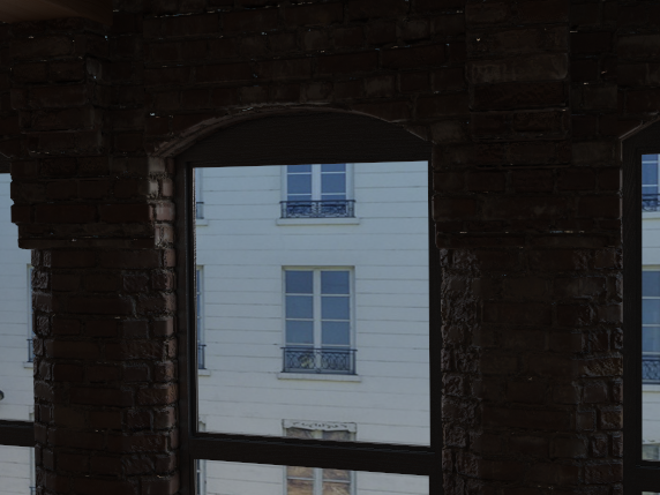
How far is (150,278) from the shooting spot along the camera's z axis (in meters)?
3.42

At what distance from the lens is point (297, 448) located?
11.2 feet

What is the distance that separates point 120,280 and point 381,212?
2.96 ft

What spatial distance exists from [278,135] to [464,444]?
3.81ft

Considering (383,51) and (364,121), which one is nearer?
(383,51)

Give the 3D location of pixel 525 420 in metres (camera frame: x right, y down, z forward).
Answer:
(0.57, 0.51, 3.02)

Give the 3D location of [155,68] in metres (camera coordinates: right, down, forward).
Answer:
(-0.57, -0.58, 3.30)

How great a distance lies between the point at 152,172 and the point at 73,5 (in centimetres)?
59

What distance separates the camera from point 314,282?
3406 mm

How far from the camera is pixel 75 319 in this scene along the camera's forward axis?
3.46m

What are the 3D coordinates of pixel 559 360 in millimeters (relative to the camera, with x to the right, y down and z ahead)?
(663, 328, 2986)

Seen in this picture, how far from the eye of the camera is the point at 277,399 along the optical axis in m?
3.46

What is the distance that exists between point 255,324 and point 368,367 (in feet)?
1.37

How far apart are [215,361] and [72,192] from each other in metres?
0.75

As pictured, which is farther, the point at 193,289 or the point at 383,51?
the point at 193,289

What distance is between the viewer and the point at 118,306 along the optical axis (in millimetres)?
3405

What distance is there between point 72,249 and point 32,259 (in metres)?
0.21

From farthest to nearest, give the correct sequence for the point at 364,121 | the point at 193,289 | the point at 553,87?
the point at 193,289, the point at 364,121, the point at 553,87

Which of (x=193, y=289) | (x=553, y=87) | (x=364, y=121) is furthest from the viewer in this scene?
(x=193, y=289)

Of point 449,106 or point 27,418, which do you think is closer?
point 449,106

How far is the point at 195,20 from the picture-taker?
3245 mm

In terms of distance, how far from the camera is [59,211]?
3.41m

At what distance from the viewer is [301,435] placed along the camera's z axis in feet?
11.3
